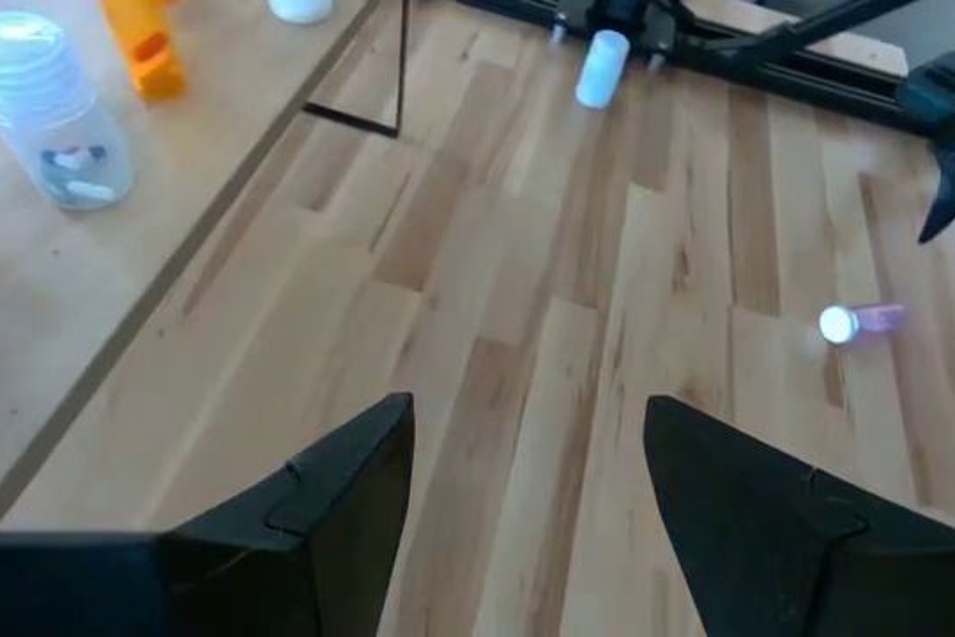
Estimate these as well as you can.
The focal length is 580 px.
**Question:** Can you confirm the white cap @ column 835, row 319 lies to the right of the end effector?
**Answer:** Yep.

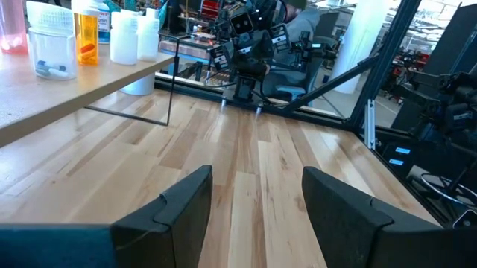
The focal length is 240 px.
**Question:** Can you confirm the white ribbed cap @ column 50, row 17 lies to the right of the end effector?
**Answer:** Nope.

